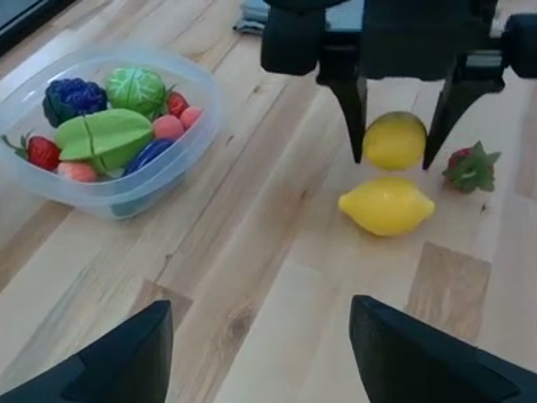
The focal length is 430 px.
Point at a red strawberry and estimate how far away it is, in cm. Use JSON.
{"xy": [473, 167], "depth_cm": 32.6}
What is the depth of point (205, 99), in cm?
37.4
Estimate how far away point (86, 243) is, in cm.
33.2
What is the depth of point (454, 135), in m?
0.376
